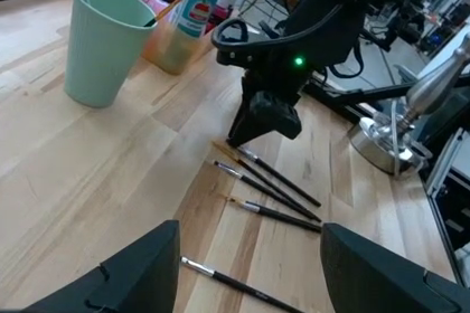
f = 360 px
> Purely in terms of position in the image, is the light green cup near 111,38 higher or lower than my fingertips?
higher
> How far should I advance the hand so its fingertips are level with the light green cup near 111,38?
262 mm
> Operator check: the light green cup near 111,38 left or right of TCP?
left
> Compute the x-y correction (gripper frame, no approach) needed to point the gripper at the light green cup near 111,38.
111 mm left, 66 mm up
